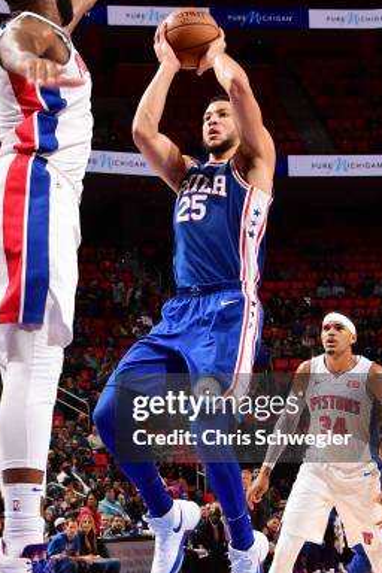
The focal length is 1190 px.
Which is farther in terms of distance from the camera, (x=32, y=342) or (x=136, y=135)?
(x=136, y=135)

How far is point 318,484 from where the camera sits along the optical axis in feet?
28.0

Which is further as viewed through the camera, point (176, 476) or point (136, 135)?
point (176, 476)

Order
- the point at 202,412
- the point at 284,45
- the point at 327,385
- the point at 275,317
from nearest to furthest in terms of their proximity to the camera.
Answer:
the point at 202,412 → the point at 327,385 → the point at 275,317 → the point at 284,45

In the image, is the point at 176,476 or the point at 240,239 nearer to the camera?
the point at 240,239

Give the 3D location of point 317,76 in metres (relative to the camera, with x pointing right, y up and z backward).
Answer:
(3.12, 5.19, -29.48)

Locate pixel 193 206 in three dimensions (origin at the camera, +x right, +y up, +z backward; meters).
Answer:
(0.01, 0.36, -5.32)

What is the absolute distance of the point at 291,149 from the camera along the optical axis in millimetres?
27274

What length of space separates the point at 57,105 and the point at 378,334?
69.4ft

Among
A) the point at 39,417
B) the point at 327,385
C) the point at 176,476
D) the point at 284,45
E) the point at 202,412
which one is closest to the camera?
the point at 39,417

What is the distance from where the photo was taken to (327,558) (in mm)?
18792

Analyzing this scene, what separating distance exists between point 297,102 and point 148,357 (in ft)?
80.3

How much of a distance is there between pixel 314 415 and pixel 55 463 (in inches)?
326

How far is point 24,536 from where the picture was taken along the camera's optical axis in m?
3.37

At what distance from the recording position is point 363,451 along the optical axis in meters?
8.67

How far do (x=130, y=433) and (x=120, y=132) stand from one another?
878 inches

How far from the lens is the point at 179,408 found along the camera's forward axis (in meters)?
4.91

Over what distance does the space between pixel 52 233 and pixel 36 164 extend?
23cm

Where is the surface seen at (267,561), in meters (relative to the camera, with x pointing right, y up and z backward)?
(1.12, -4.00, -17.42)

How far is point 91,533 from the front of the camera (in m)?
13.5

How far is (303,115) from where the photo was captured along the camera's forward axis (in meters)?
28.4

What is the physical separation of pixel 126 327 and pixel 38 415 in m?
20.1

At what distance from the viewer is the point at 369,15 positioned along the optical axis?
26699 millimetres
